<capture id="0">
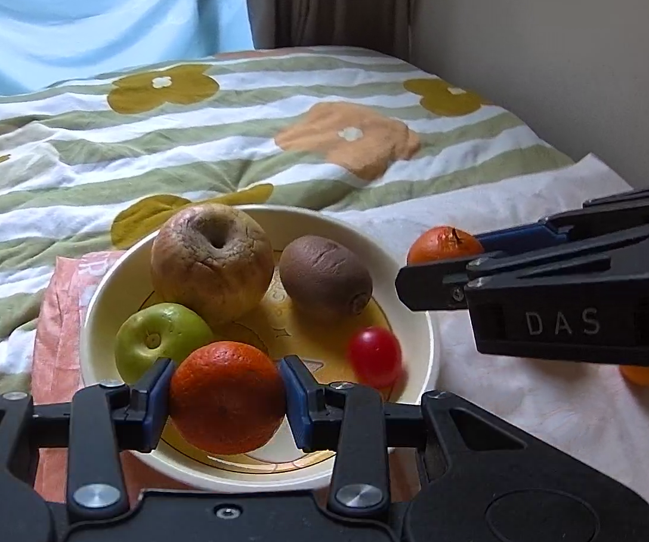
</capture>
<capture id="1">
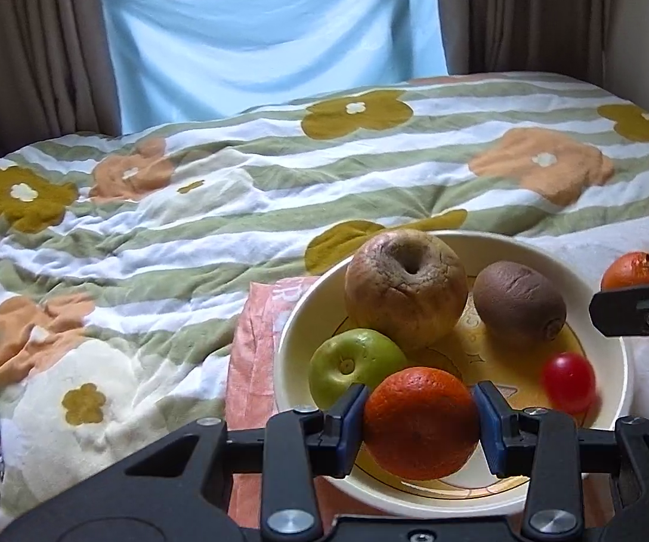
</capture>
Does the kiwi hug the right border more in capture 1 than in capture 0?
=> yes
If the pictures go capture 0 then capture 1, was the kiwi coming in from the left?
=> yes
